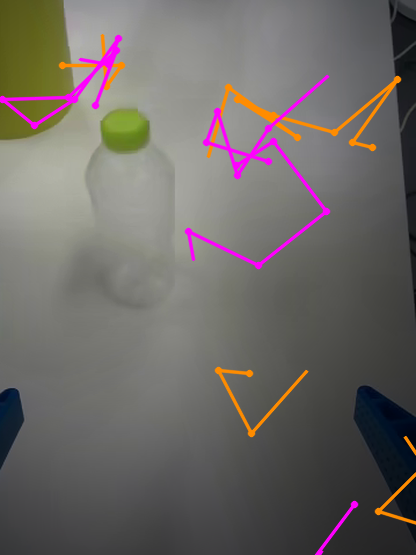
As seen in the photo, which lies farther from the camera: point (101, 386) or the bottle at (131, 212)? point (101, 386)
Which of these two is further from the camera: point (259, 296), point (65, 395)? point (259, 296)
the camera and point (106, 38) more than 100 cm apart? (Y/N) N
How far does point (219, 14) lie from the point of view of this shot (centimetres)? 74.8
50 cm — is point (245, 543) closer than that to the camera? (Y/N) Y
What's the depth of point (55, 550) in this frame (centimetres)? 33.5
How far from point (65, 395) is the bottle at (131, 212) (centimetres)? 18.1
